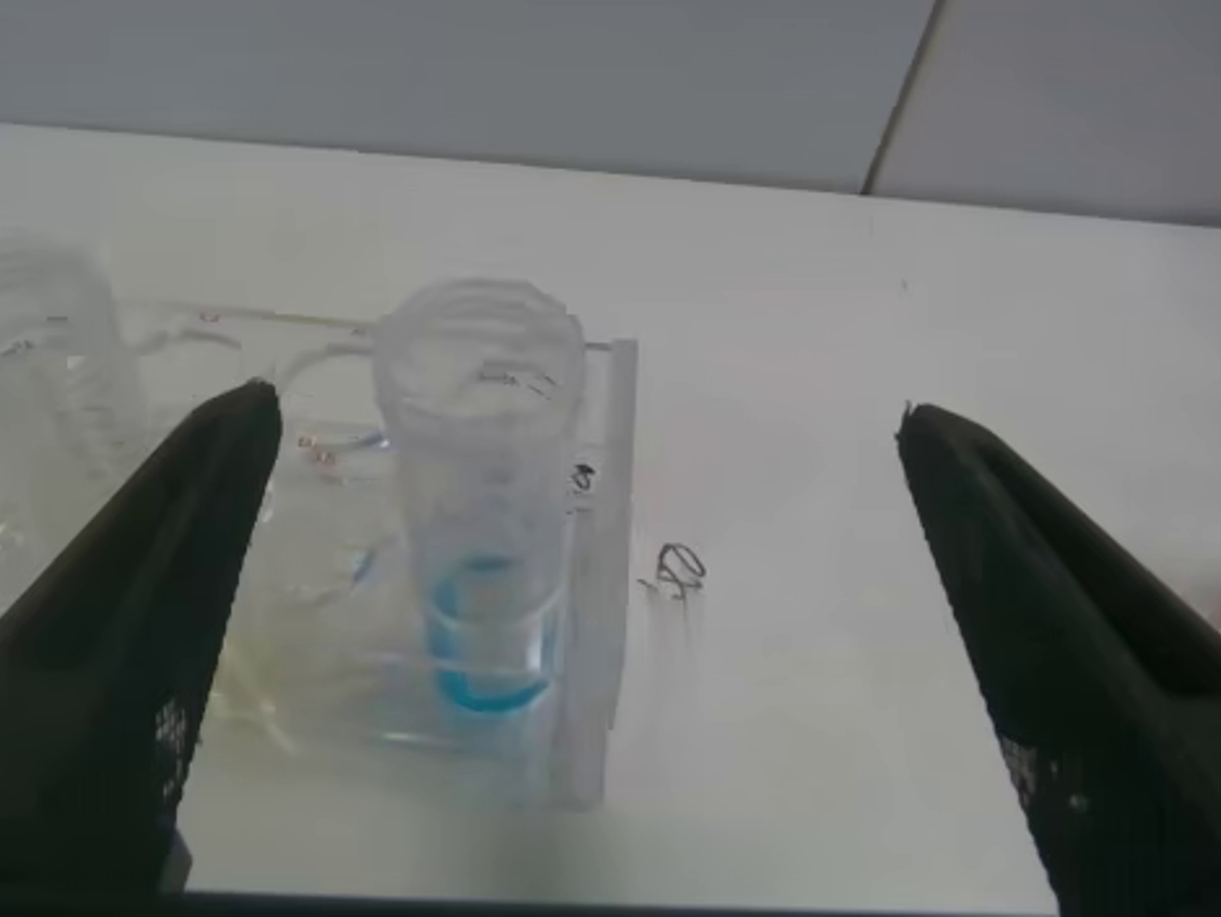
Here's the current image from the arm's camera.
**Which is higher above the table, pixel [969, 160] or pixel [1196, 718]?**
pixel [1196, 718]

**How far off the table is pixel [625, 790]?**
0 mm

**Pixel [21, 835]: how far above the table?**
139 mm

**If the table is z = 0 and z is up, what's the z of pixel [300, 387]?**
0 mm

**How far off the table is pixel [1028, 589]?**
129 mm

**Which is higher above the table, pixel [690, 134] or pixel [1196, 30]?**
pixel [1196, 30]

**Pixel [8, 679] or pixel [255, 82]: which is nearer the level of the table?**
pixel [255, 82]

